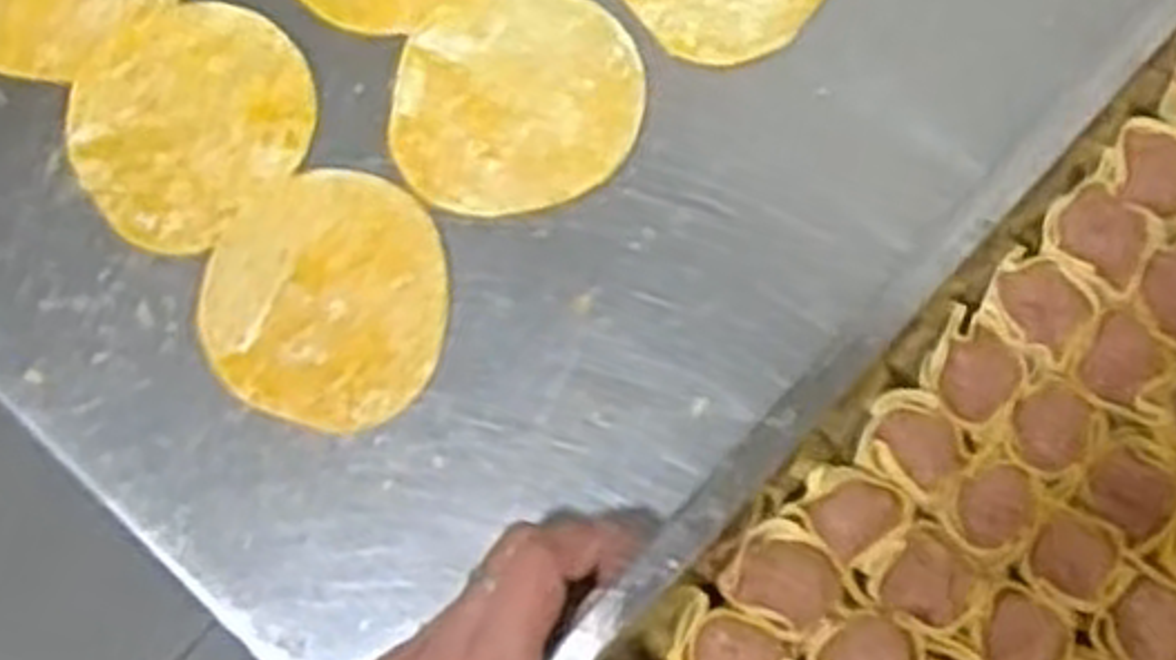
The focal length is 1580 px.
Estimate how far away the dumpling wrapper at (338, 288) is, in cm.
52.0
